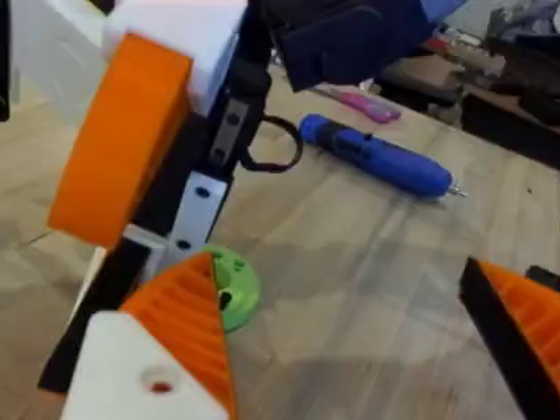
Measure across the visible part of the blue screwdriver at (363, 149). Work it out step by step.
Physical size ~ 23.7 cm
Edges: (301, 121), (462, 195)
Size in pixels = sqrt((462 - 301)**2 + (195 - 121)**2) = 177 px
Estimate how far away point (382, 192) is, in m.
0.634
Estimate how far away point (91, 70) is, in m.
0.244
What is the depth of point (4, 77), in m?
0.293
